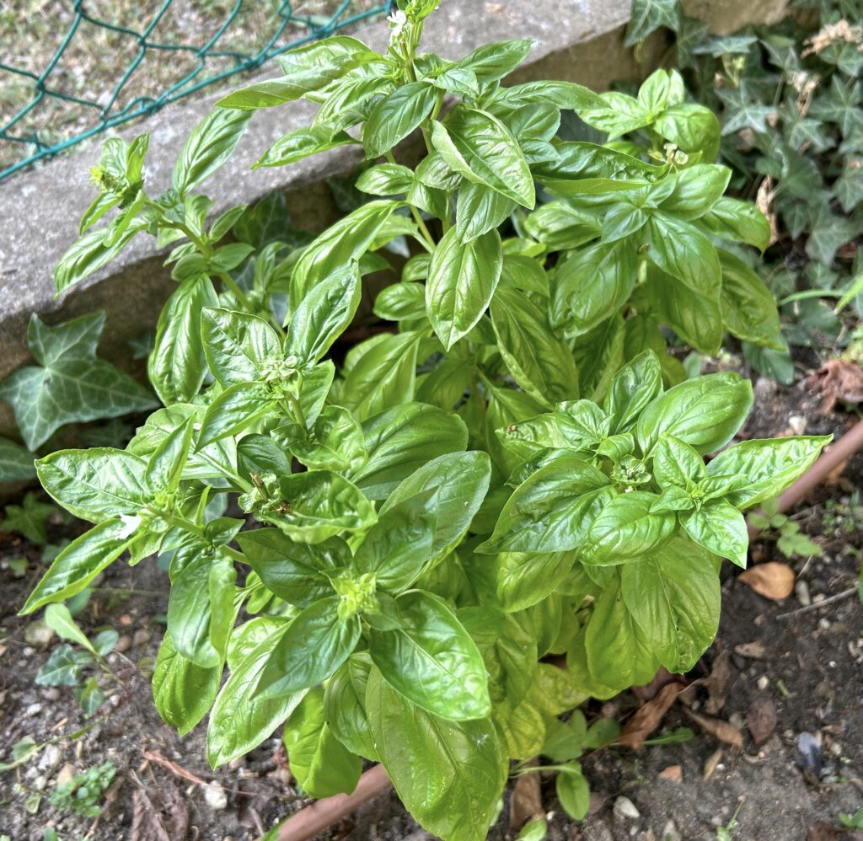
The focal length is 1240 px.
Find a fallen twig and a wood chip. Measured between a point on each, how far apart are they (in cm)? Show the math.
Fallen twig: pixel (820, 603), depth ≈ 79.8 cm
Wood chip: pixel (649, 717), depth ≈ 75.5 cm
Offset in the image plane ≈ 13.4 cm
Depth offset = 79.8 - 75.5 = 4.3 cm
Distance = sqrt(offset in the image plane^2 + depth offset^2) = sqrt(13.4^2 + 4.3^2) = 14.1 cm
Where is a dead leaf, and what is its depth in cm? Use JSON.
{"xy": [766, 206], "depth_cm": 89.9}
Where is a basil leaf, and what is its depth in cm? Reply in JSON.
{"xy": [247, 709], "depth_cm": 58.2}
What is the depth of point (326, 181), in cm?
81.8
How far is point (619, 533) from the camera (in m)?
0.551
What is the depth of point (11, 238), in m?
0.793
